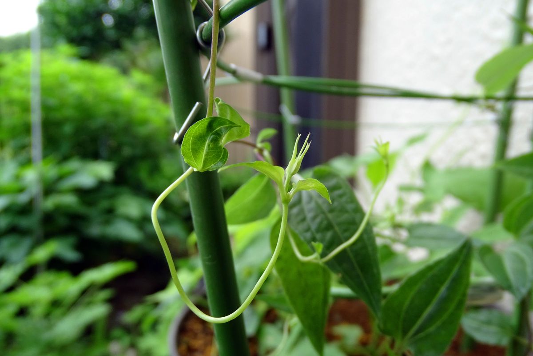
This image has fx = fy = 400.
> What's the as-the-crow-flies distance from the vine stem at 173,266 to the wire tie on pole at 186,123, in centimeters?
5.0
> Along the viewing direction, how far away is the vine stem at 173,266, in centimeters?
13.0
